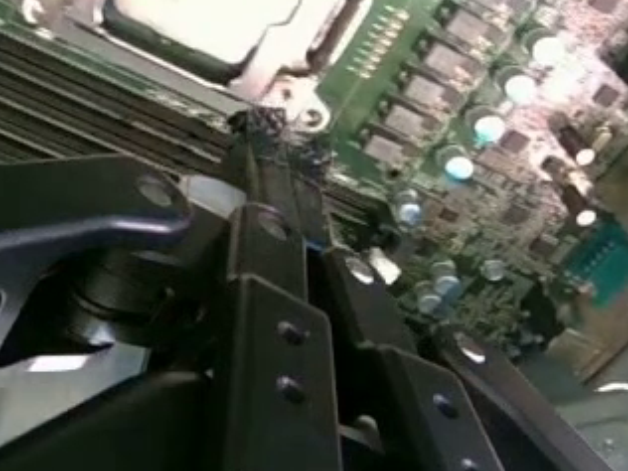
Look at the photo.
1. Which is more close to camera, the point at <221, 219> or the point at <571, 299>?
The point at <221, 219> is closer.
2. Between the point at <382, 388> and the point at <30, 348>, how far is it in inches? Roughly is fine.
About 2 inches.
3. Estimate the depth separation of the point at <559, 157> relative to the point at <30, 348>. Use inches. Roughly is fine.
My estimate is 6 inches.
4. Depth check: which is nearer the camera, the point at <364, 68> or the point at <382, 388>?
The point at <382, 388>, it seems.
